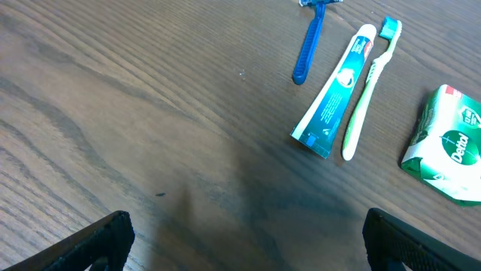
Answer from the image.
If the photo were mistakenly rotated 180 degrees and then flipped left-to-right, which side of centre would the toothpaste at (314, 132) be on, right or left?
right
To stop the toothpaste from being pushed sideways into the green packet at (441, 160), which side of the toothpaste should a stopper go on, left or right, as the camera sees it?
right
